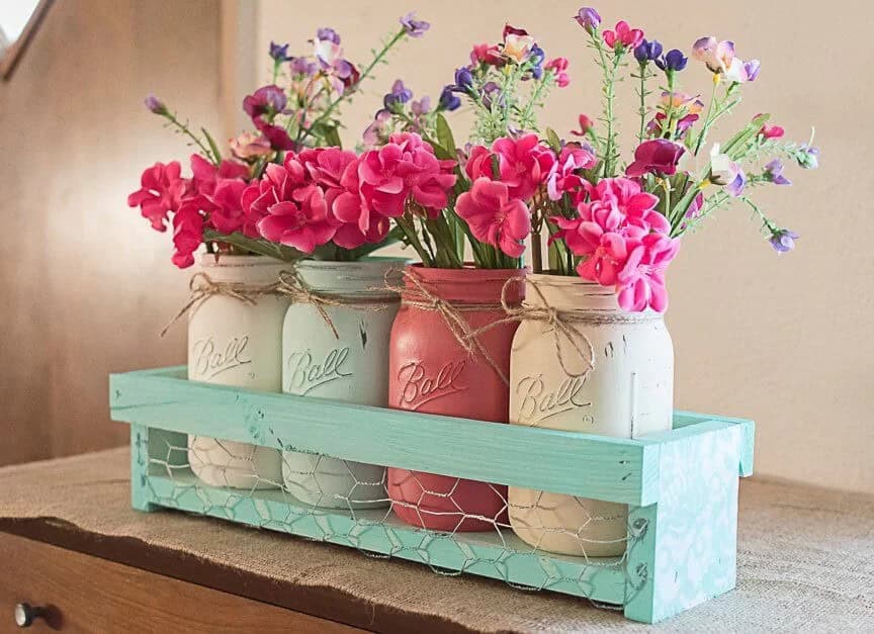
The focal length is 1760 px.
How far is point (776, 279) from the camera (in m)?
1.454
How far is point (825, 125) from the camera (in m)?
1.425
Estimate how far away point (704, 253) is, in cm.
149.7
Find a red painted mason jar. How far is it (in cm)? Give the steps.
Position in the image: (450, 386)
Edge pixels: (444, 530), (456, 269)
Apparent size = sqrt((456 - 444)^2 + (530 - 269)^2) = 261 px
True size: about 17.2 cm
Distance from the camera = focal length * true size / apparent size = 1760 * 17.2 / 261 = 116.0 cm
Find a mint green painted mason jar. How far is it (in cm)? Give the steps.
Position in the image: (339, 370)
Edge pixels: (329, 508), (347, 263)
Apparent size = sqrt((347 - 329)^2 + (508 - 263)^2) = 246 px
True size: about 17.1 cm
Distance from the camera = focal length * true size / apparent size = 1760 * 17.1 / 246 = 122.3 cm
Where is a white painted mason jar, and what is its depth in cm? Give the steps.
Position in the image: (585, 401)
Edge pixels: (569, 553), (599, 286)
Apparent size = sqrt((599 - 569)^2 + (553 - 286)^2) = 269 px
True size: about 16.8 cm
Distance from the camera = focal length * true size / apparent size = 1760 * 16.8 / 269 = 109.9 cm
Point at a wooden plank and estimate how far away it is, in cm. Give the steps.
Position in the image: (394, 437)
Edge pixels: (110, 392), (657, 477)
Apparent size = sqrt((657 - 110)^2 + (477 - 392)^2) = 554 px
True size: about 36.1 cm
Distance from the camera = focal length * true size / apparent size = 1760 * 36.1 / 554 = 114.7 cm
